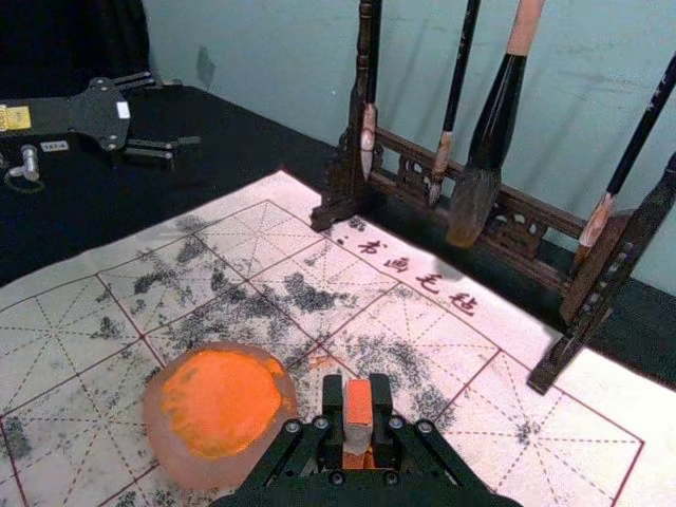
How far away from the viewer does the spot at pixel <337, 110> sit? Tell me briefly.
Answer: It's 57.5 cm away.
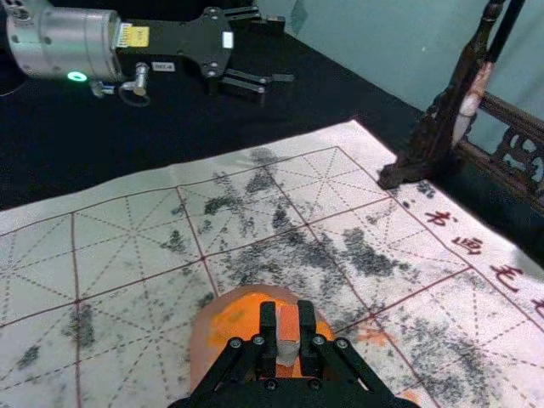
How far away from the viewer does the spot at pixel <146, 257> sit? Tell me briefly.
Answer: It's 28.2 cm away.
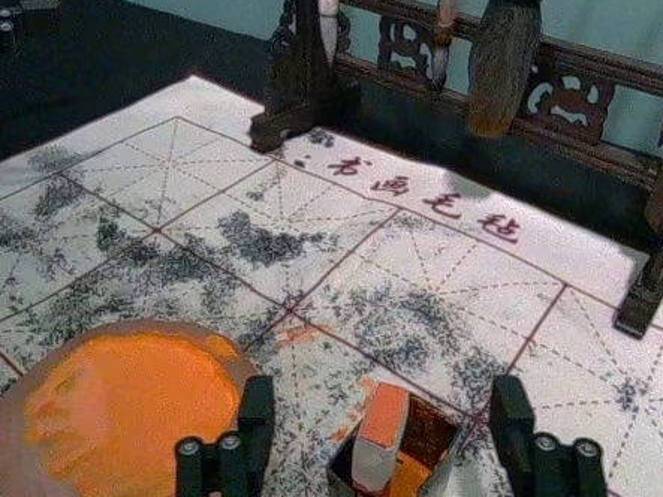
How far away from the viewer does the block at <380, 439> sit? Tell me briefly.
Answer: It's 15.0 cm away.
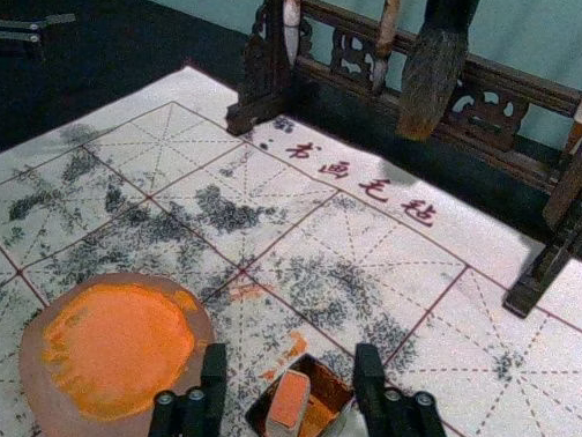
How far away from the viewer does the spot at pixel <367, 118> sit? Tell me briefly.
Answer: It's 40.5 cm away.
